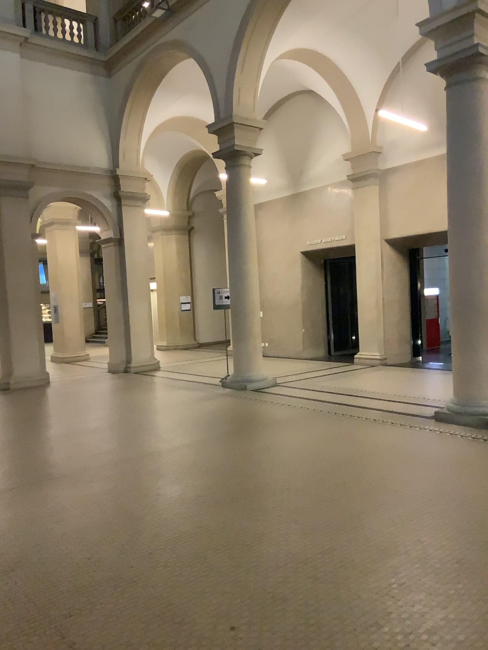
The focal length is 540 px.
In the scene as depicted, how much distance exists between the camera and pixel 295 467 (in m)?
4.83

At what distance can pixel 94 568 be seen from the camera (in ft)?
10.5

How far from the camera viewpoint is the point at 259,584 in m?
2.95

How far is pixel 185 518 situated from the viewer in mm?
3865

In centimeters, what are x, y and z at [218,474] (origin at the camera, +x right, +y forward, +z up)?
(-21, 475, -138)

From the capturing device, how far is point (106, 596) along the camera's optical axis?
289 centimetres

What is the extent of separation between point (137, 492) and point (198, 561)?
131 cm

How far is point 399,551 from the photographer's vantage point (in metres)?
3.23

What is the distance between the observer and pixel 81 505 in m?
4.16

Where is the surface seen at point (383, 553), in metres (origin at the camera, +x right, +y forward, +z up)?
(0.84, 3.21, -1.41)

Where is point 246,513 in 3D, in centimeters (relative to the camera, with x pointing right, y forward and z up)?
(3, 390, -141)

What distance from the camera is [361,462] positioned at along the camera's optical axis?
486 centimetres

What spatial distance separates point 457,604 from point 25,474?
374 cm

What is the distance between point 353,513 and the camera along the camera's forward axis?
381 centimetres
